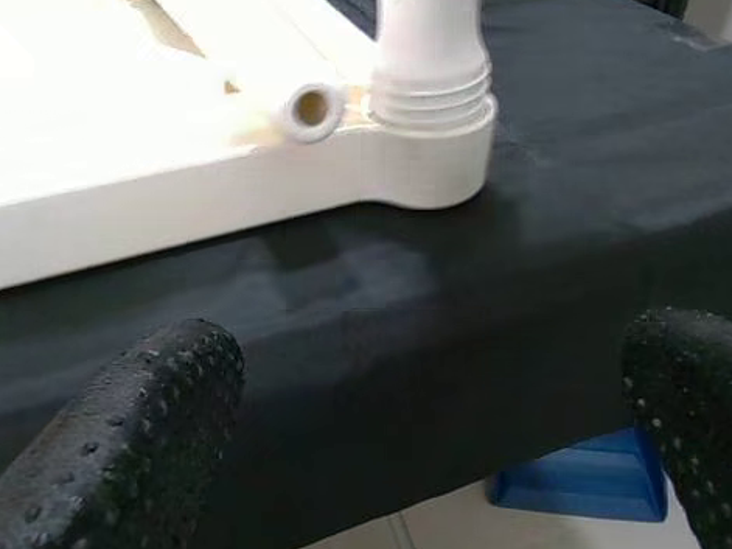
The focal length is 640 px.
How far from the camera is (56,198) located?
23.4 centimetres

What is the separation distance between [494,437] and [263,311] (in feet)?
0.36

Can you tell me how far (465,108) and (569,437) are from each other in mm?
148

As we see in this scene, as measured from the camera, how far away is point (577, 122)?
317mm

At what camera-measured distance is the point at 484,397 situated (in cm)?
24.1

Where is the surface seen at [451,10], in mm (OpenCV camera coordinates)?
(32, -99, 231)

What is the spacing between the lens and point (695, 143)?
296 mm

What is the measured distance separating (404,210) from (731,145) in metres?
0.17

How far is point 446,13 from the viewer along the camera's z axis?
0.23 meters

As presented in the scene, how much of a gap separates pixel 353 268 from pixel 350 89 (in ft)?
0.26

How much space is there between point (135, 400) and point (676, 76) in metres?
0.38

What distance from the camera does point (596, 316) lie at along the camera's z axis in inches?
9.39

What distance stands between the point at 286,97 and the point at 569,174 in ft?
0.43

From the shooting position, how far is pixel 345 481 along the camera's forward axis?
0.24 meters

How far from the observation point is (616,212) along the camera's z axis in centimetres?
25.3

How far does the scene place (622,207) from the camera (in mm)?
255

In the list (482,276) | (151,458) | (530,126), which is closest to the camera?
(151,458)

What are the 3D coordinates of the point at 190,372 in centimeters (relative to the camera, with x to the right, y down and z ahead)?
(-2.3, 1.3, 8.3)

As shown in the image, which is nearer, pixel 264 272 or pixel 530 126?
pixel 264 272

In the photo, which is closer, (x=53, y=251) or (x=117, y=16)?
(x=53, y=251)

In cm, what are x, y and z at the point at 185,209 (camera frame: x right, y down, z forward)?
(-7.2, -2.6, 24.9)

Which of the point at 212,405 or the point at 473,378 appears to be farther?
the point at 473,378

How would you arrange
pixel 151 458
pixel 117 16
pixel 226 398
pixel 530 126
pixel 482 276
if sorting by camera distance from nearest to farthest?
1. pixel 151 458
2. pixel 226 398
3. pixel 482 276
4. pixel 530 126
5. pixel 117 16
